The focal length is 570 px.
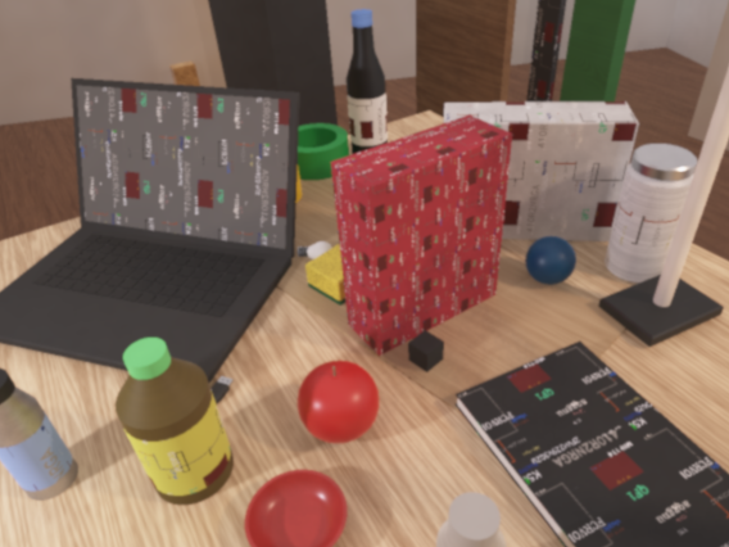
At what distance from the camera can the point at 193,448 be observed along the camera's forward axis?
0.445 meters

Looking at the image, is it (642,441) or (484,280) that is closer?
(642,441)

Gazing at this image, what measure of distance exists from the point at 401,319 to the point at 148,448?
0.266 m

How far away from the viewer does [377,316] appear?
0.564 metres

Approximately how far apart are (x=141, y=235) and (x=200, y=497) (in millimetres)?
428

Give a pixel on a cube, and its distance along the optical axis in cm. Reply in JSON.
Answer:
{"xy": [425, 351], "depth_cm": 56.4}

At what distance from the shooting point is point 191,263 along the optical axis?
72.9 cm

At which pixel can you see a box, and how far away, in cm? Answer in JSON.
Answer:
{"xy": [421, 227], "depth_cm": 53.6}

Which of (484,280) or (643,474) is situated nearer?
(643,474)

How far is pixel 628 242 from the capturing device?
0.640 m

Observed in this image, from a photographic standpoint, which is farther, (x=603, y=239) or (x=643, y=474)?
(x=603, y=239)

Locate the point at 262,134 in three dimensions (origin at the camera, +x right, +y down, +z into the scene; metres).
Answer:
(-0.124, -0.169, 0.703)

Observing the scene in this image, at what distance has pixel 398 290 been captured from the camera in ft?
1.845

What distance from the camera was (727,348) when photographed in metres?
0.578

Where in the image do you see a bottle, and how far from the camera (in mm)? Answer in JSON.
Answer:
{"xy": [470, 546], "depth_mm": 329}

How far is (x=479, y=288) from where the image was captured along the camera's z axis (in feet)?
2.091

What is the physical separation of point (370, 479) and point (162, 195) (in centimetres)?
47.9

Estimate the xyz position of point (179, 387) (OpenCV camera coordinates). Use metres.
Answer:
(-0.137, 0.084, 0.427)

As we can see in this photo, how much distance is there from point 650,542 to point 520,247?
0.402 m

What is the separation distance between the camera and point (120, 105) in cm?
75.5

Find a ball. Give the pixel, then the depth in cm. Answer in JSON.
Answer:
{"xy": [551, 260], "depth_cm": 63.5}
